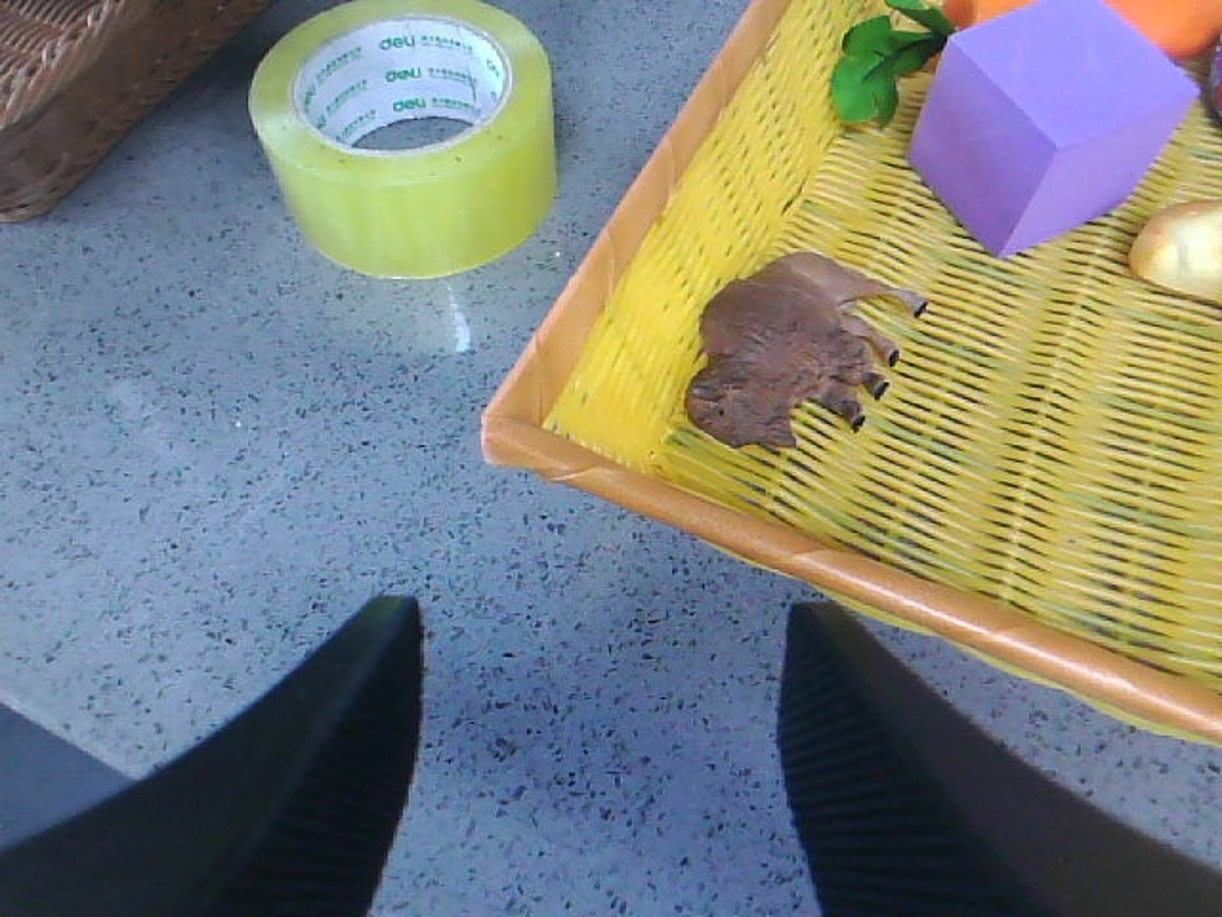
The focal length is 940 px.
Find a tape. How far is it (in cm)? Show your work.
Pixel: (440, 209)
Endpoints: (260, 138), (552, 138)
Span in the image = 552 - 260 = 292 px
Physical span ≈ 10.3 cm
Distance from the camera = focal length * physical span / span in the image = 940 * 10.3 / 292 = 33.2 cm
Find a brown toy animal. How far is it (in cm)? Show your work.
Pixel: (783, 335)
Endpoints: (704, 311), (879, 397)
Span in the image = sqrt((879 - 704)^2 + (397 - 311)^2) = 195 px
Physical span ≈ 6.1 cm
Distance from the camera = focal length * physical span / span in the image = 940 * 6.1 / 195 = 29.4 cm
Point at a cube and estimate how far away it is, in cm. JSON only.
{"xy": [1054, 104], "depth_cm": 30.7}
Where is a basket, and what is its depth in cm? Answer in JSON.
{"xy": [1020, 507], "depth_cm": 28.7}
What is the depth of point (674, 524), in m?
0.216
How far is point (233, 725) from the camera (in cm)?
8.2
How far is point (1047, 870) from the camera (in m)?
0.063
